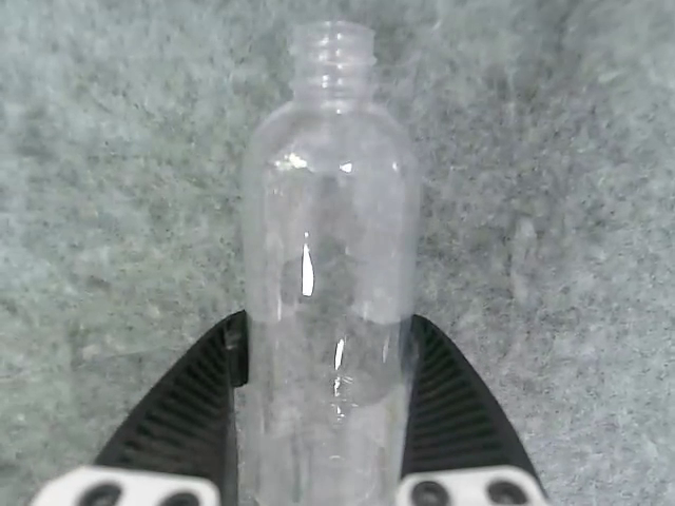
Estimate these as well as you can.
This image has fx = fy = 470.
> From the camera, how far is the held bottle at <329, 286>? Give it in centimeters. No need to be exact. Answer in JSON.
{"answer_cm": 14}
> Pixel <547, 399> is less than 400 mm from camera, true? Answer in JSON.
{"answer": true}
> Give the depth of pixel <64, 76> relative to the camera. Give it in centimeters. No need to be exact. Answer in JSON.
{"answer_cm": 13}
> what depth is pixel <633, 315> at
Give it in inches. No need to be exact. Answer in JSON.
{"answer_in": 7}
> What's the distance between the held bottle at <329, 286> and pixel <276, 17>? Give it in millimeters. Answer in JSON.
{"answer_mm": 76}
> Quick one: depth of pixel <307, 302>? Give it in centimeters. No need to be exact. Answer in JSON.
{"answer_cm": 14}
